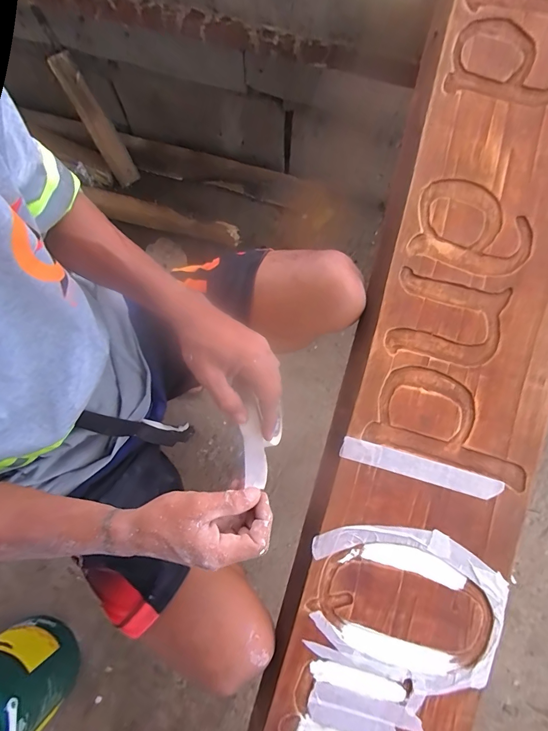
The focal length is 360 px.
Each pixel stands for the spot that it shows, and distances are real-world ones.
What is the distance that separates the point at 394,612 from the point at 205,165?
948 mm

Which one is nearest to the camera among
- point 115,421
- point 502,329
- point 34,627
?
point 502,329

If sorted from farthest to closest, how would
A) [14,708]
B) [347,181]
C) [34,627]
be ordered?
[347,181], [34,627], [14,708]

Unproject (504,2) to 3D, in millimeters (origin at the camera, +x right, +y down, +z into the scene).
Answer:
(255, -401, 394)

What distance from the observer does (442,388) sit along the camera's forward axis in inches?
15.69

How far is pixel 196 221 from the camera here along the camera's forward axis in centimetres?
81.1

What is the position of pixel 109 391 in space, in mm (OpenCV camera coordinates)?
(-209, 33, 452)

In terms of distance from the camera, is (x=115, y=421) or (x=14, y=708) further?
(x=14, y=708)

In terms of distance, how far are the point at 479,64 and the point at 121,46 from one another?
0.674 metres

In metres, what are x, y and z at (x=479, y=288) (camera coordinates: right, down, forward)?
(0.229, -0.085, 0.395)

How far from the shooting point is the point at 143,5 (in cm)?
53.8

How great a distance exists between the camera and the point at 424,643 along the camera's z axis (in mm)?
394

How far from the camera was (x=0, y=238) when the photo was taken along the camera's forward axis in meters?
0.261

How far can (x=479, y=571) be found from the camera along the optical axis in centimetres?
39.2

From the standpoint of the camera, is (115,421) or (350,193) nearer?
(115,421)

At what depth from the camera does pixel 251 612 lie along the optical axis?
0.406m

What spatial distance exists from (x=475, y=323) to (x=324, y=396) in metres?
0.423

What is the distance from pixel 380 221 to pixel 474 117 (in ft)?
1.725

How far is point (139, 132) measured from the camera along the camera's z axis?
89.9 cm

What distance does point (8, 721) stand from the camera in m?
0.489

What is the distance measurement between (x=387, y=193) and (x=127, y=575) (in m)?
0.902

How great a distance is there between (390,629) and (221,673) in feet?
0.621
